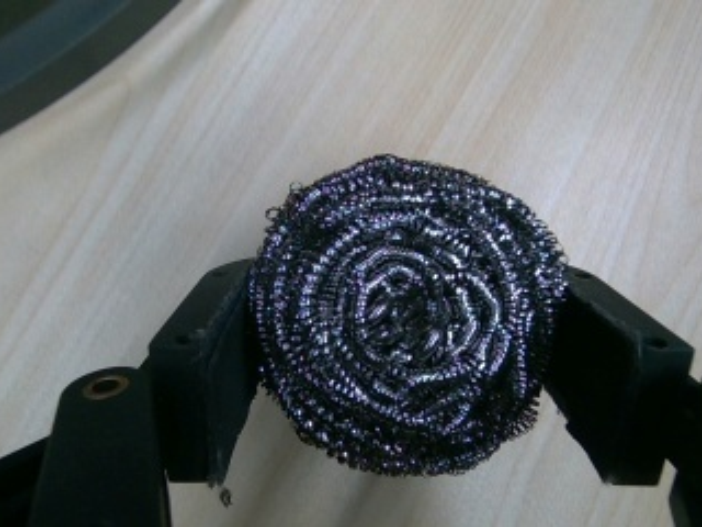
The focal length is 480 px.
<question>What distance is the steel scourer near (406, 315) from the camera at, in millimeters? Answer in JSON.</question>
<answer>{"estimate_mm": 80}</answer>
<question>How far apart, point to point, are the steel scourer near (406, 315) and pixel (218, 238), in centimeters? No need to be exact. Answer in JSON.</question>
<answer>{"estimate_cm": 7}</answer>
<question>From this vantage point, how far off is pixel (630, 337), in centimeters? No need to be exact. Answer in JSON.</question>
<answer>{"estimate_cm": 7}</answer>
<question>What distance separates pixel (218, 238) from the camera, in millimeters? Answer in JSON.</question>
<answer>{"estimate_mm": 135}</answer>
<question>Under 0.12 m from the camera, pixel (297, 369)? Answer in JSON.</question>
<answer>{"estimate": true}</answer>
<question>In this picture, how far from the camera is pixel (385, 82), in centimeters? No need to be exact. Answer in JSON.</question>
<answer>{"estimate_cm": 15}</answer>
